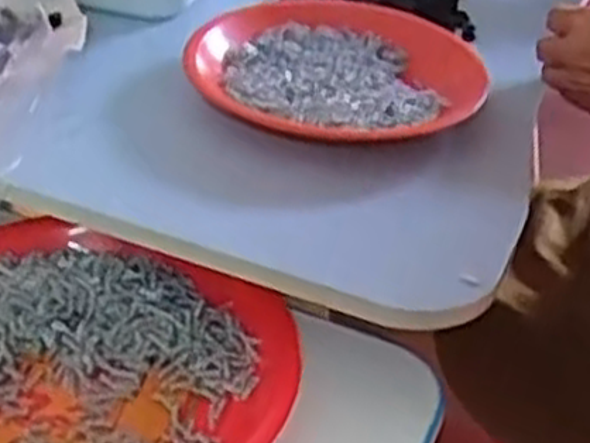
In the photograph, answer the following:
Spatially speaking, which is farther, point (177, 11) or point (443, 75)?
point (177, 11)

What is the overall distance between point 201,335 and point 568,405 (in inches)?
12.59

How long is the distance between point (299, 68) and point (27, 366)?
27.8 cm

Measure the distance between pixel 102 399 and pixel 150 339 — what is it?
0.04 metres

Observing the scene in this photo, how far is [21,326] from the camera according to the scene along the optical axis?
558 mm

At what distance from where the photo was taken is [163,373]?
21.76 inches

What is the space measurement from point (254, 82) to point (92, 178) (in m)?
0.14

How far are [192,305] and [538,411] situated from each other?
314mm

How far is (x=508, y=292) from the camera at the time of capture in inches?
32.10

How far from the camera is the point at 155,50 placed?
0.75 meters

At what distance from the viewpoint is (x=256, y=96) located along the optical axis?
658mm

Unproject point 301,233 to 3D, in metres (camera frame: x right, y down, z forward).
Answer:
(0.004, 0.007, 0.586)

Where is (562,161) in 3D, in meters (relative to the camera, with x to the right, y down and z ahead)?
(0.314, -0.070, 1.196)

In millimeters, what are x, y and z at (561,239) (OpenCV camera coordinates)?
(229, 15, 879)

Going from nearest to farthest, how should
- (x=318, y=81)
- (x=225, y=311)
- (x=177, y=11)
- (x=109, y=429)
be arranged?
(x=109, y=429)
(x=225, y=311)
(x=318, y=81)
(x=177, y=11)

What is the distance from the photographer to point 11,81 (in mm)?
626

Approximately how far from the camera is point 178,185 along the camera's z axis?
1.962 ft

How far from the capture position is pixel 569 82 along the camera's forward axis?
689 mm

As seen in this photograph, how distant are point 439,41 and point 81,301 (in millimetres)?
326

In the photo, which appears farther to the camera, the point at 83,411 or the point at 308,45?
the point at 308,45

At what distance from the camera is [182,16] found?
79.1 cm

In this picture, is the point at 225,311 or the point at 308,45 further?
the point at 308,45

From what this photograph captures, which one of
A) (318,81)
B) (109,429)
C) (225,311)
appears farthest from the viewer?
(318,81)
